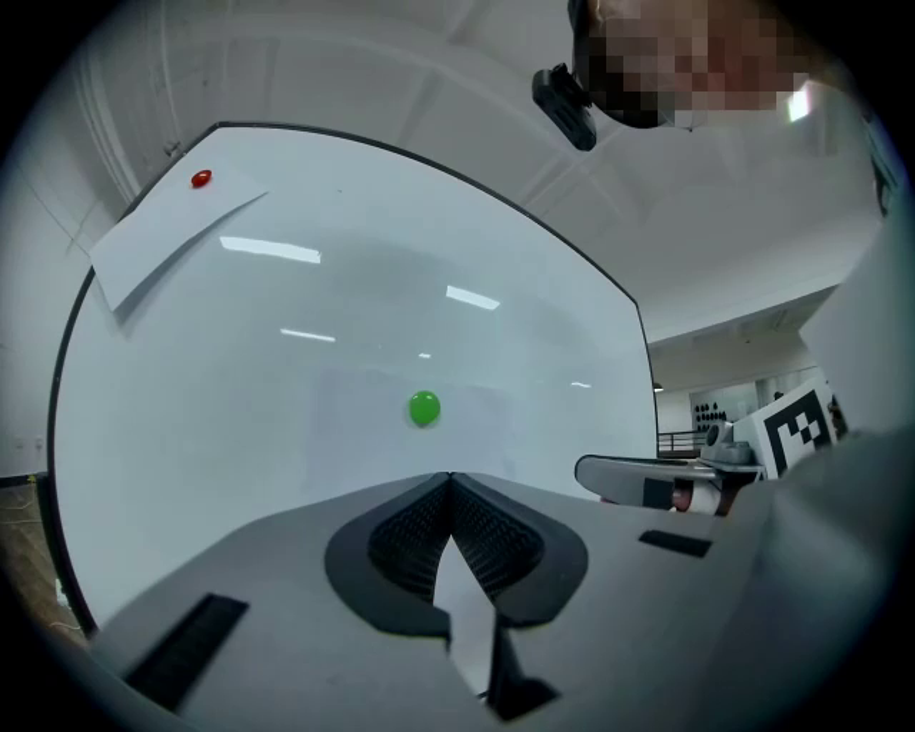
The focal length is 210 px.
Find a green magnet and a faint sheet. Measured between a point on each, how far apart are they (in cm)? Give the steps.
Green magnet: at (423, 409), depth ≈ 19.5 cm
Faint sheet: at (479, 423), depth ≈ 22.3 cm
Offset across the image ≈ 5.8 cm
Depth offset = 22.3 − 19.5 = 2.8 cm
Distance = √(offset across the image² + depth offset²) = √(5.8² + 2.8²) = 6.4 cm
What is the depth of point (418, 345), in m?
0.21
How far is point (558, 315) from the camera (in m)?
0.34
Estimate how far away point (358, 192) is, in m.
0.21
